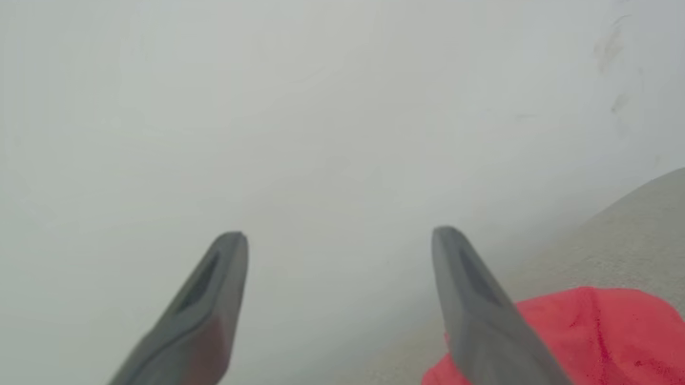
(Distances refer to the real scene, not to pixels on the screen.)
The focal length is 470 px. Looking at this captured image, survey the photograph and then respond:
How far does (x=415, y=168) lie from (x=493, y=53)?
0.161 meters

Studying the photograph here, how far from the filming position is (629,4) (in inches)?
24.15

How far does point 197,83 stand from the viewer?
0.402 m

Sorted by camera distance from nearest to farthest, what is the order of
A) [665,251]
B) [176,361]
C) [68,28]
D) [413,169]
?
1. [176,361]
2. [68,28]
3. [665,251]
4. [413,169]

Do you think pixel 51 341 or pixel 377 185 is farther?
pixel 377 185

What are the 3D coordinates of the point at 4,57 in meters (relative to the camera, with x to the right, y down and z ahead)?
(-0.242, -0.097, 0.340)

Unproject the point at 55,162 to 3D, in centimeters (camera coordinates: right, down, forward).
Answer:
(-22.3, -2.3, 37.0)

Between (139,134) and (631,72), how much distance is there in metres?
0.644

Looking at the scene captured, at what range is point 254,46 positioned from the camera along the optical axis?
41.4 cm

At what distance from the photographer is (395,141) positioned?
1.648ft

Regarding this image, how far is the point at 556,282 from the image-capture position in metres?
0.418

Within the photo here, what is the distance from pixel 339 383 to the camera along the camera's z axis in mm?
372

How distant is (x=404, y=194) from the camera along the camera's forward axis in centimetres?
52.4

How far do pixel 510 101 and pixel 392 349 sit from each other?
337 mm

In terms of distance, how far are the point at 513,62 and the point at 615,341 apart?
0.368 metres

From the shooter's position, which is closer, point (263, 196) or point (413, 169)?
point (263, 196)

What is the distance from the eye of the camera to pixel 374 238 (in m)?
0.521

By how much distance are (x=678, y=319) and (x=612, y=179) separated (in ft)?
1.512

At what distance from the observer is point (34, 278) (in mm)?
382

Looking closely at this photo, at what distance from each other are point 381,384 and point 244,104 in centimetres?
26.5

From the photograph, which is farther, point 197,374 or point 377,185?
point 377,185

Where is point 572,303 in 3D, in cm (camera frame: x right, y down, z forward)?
(15.9, 7.7, 31.3)

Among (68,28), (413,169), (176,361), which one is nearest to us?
(176,361)
